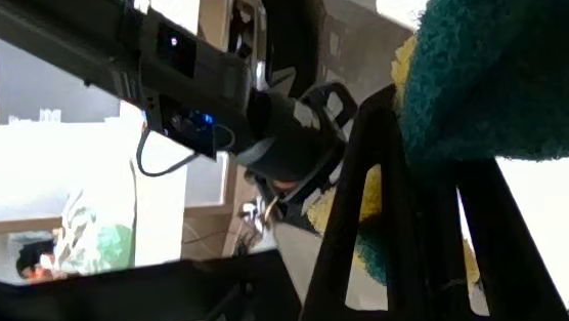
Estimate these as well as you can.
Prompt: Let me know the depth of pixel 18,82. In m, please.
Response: 1.77

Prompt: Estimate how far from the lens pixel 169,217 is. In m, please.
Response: 1.58

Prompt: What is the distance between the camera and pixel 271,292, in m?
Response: 0.33

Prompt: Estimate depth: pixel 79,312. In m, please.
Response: 0.32

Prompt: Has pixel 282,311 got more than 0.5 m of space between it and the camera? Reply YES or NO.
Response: NO

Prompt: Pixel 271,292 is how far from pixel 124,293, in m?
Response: 0.07

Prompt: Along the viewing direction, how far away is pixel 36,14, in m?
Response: 0.50

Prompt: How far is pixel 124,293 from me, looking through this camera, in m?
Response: 0.32

